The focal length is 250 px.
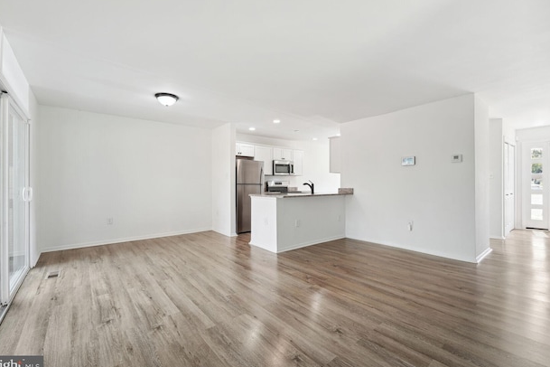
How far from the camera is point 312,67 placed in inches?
113

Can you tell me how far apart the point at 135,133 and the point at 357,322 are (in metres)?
5.18

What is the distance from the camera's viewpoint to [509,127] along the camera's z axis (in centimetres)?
576

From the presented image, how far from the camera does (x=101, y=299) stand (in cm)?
250

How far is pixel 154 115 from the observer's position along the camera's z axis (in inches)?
193

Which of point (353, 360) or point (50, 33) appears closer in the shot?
point (353, 360)

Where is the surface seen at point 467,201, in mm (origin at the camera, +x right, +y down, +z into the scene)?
(2834, 257, 3770)

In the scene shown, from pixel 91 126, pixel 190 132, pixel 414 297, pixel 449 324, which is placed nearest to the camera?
pixel 449 324

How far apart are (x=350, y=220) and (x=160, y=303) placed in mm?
4014

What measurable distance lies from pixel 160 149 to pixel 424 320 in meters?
5.36

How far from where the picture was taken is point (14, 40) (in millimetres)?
2283

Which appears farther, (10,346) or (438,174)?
(438,174)

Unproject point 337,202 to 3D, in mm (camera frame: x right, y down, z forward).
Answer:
(1297, 402, 5278)

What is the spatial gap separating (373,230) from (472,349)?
3.25 m

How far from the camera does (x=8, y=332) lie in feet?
6.33

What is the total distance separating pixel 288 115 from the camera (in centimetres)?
490

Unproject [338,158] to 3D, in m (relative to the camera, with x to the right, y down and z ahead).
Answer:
(1.51, -0.60, 6.05)

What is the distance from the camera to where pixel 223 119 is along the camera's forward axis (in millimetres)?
5261

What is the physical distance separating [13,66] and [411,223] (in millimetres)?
5726

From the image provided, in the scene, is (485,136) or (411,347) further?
(485,136)

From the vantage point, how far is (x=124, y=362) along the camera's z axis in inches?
63.9

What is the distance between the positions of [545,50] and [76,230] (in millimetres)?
6952

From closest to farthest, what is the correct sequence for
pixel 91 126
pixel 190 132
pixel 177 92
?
pixel 177 92 < pixel 91 126 < pixel 190 132
